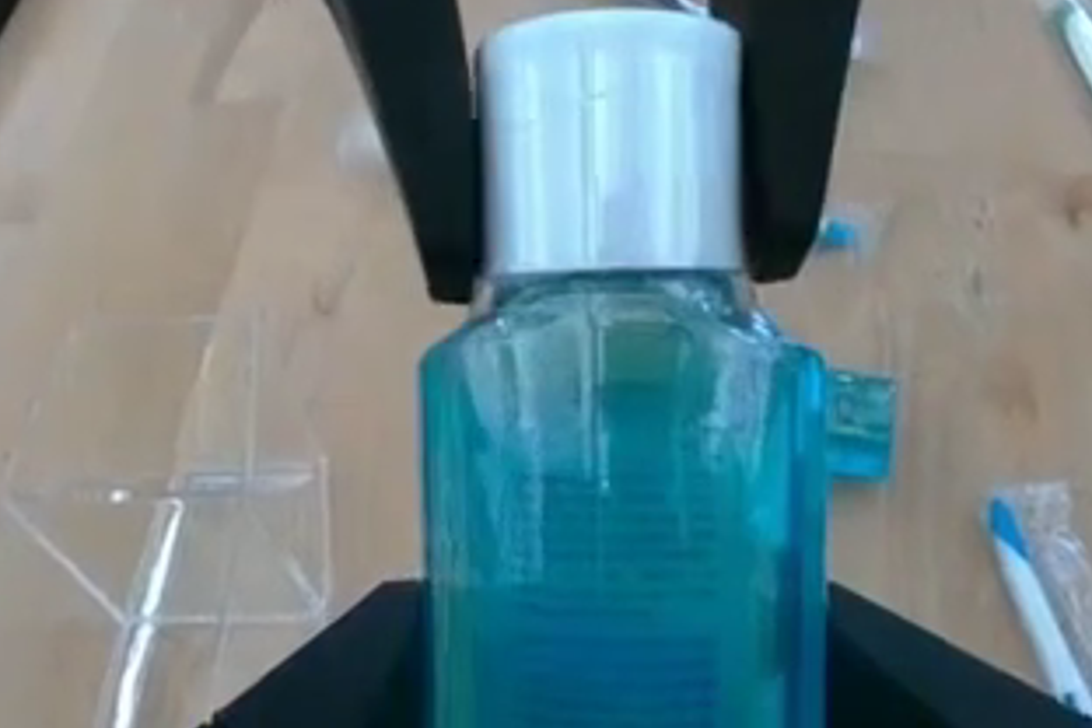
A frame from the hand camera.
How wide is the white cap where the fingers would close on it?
0.021 m
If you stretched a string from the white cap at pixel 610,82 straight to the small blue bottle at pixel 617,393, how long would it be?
0.025 m
